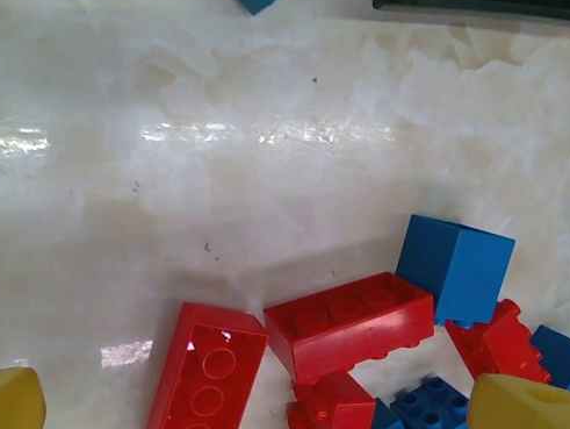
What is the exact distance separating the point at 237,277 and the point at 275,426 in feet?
0.255

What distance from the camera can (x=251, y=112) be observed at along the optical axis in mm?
178

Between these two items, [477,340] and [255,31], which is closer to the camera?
[255,31]

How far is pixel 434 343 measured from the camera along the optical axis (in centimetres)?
23.8

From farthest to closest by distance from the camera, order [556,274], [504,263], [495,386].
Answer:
[556,274] > [504,263] > [495,386]

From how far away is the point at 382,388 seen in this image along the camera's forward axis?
0.231 m

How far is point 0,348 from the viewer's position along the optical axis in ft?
0.520

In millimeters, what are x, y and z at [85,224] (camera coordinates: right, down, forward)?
(-73, 4, 162)

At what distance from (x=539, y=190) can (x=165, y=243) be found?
7.54 inches

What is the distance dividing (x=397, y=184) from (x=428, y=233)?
0.026m

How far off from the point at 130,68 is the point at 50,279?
8.2 cm

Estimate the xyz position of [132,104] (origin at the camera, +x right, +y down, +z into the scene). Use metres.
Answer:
(-0.055, -0.039, 0.161)

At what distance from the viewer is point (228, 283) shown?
0.188 metres

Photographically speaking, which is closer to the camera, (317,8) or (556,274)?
(317,8)

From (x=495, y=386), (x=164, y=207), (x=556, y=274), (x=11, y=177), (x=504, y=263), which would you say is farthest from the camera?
(x=556, y=274)

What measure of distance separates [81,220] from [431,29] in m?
0.163

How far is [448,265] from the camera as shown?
0.625ft

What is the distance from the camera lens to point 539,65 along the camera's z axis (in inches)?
8.97

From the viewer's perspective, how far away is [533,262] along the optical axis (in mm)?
253

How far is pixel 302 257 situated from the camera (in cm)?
19.9

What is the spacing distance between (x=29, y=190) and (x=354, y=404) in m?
0.149

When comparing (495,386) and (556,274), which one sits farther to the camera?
(556,274)

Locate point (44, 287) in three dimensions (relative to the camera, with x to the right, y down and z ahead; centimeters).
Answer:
(-8.8, 2.7, 16.1)
